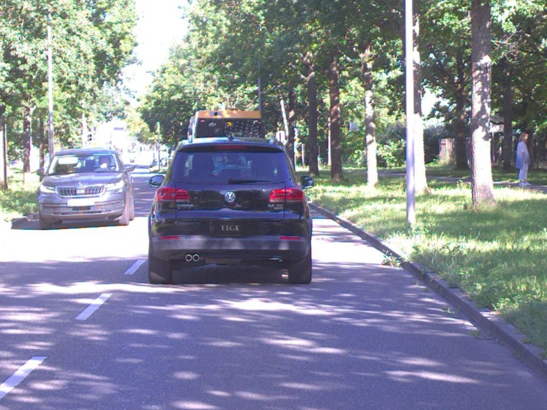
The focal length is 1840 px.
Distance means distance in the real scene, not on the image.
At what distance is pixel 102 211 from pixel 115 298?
63.9ft

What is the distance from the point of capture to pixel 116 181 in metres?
38.0

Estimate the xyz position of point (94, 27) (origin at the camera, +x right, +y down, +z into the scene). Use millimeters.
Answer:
(-6253, -6142, 64102)

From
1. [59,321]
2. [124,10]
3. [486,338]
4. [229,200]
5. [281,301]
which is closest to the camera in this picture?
[486,338]

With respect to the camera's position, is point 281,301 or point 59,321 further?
point 281,301

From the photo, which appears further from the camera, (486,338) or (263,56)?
(263,56)

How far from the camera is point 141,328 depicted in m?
15.7

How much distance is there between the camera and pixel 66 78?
65.5 metres

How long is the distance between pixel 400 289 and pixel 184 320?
4222mm

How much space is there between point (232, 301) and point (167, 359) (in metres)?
4.92

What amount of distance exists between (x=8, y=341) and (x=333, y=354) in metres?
2.70

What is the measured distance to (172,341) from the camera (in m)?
14.8

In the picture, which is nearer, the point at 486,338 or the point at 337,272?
the point at 486,338

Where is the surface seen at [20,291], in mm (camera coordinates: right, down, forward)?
(-2752, 937, 20098)

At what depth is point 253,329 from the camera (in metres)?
15.7

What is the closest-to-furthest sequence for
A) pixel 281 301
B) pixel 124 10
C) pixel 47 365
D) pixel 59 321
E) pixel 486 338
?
pixel 47 365, pixel 486 338, pixel 59 321, pixel 281 301, pixel 124 10

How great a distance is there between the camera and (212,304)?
18133 mm

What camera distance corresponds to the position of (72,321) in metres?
16.2

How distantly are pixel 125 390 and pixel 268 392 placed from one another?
91 cm

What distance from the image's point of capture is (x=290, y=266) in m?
20.1

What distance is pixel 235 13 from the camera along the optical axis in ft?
230

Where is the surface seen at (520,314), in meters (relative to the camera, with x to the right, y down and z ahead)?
(2.10, 0.93, 15.62)

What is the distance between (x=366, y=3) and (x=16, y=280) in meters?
24.0
